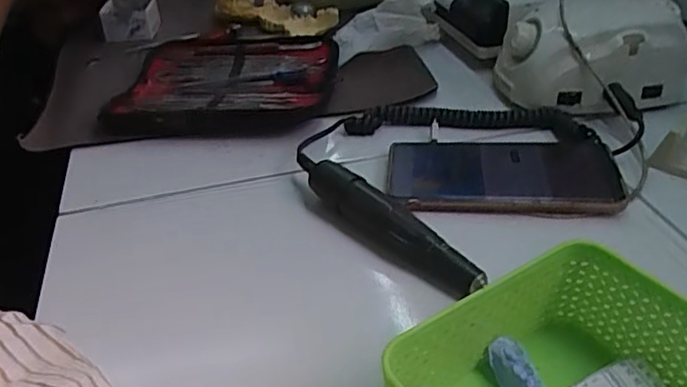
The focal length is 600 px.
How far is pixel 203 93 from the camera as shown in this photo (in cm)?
55.5

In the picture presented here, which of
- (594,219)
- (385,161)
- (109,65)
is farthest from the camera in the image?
(109,65)

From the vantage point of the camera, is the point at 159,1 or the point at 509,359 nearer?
the point at 509,359

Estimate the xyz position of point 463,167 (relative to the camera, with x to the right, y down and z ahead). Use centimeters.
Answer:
(8.8, -1.9, 43.7)

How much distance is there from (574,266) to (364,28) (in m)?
0.403

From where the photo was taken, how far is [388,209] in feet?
1.245

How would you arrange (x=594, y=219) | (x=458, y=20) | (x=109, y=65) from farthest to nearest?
(x=109, y=65) > (x=458, y=20) > (x=594, y=219)

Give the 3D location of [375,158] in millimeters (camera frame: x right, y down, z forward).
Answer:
(26, -28, 481)

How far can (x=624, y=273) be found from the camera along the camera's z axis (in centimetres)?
28.3

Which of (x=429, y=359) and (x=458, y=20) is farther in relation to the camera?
(x=458, y=20)

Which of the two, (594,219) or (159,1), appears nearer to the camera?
(594,219)

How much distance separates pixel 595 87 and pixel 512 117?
0.229 feet

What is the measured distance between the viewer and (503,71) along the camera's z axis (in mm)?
537

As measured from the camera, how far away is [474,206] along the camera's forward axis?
40.8 centimetres

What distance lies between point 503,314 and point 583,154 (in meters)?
0.204

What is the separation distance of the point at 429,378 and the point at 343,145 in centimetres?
25.8

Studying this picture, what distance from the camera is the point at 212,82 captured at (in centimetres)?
57.5

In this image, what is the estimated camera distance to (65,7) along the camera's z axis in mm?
770

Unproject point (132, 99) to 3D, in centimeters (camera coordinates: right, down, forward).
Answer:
(-19.9, -8.8, 56.7)

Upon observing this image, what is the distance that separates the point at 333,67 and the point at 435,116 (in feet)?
0.399

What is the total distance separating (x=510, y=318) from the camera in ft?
0.957

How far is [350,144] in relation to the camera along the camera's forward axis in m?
0.500

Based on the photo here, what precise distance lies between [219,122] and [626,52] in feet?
1.099
